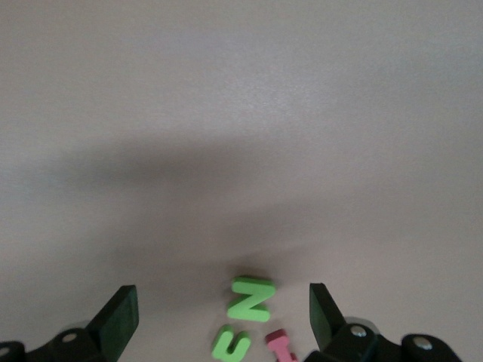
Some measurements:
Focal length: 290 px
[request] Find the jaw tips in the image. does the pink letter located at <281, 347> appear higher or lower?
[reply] lower
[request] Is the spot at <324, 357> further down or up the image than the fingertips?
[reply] down
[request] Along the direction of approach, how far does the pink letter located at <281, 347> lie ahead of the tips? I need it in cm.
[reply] about 4.8 cm
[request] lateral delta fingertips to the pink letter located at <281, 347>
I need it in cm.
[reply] 4.0 cm right
